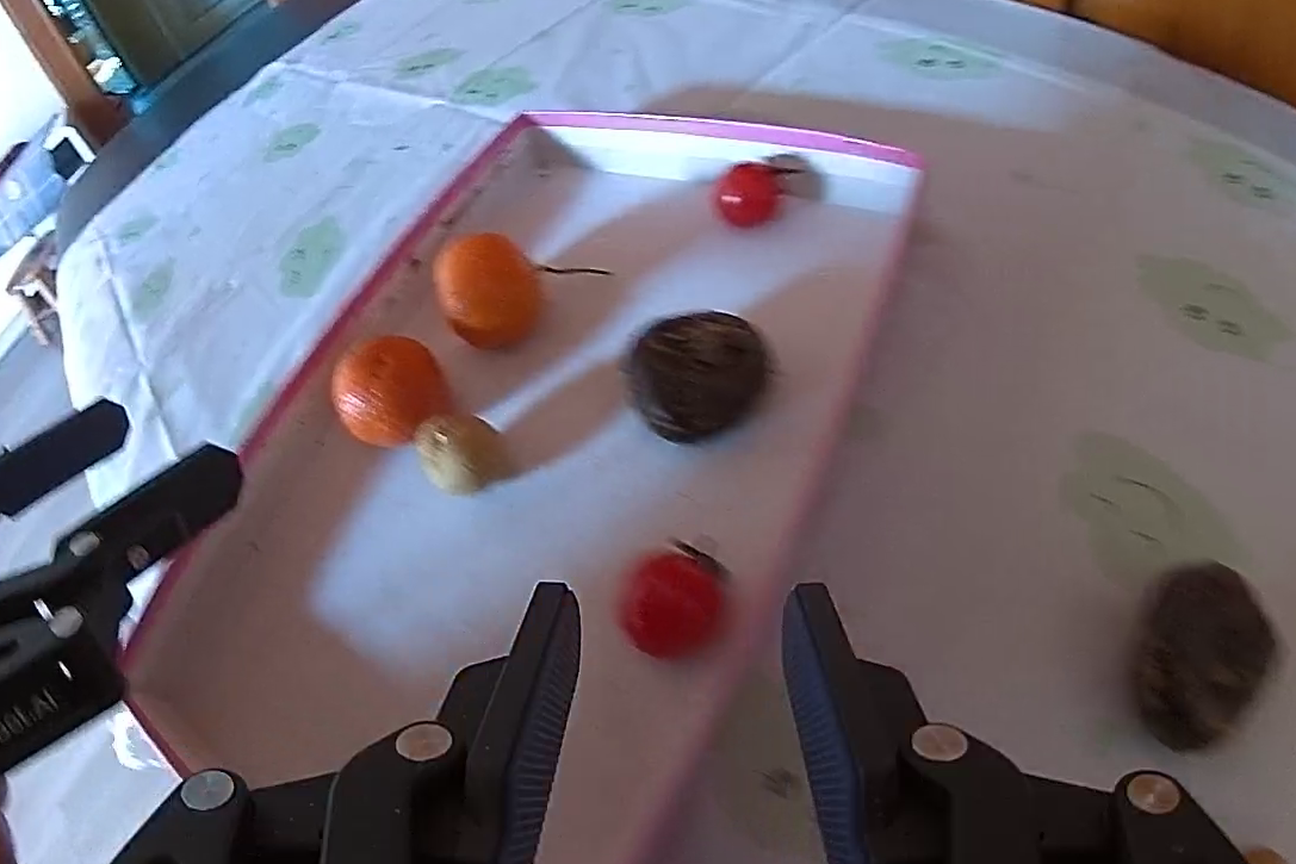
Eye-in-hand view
Does the cherry tomato at (671, 600) stretch wider than 1.3 cm? Return a boolean.
True
Who is nearer to the camera, the cherry tomato at (671, 600) or the tray at (321, 621)?
The cherry tomato
